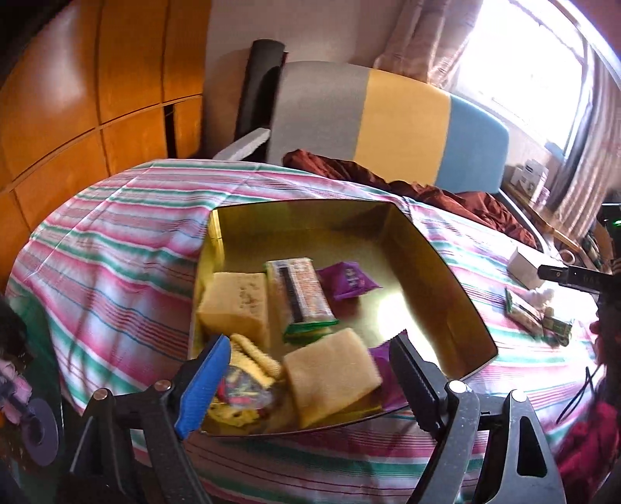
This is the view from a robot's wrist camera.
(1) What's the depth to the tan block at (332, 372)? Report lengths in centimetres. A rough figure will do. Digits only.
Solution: 17
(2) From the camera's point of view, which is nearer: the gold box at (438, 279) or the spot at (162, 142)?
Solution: gold box at (438, 279)
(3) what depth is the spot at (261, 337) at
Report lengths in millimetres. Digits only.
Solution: 212
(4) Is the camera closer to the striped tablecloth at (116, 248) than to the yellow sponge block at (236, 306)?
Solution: no
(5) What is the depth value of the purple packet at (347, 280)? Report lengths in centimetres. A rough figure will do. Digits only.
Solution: 25
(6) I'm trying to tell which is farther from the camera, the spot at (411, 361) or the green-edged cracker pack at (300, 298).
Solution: green-edged cracker pack at (300, 298)
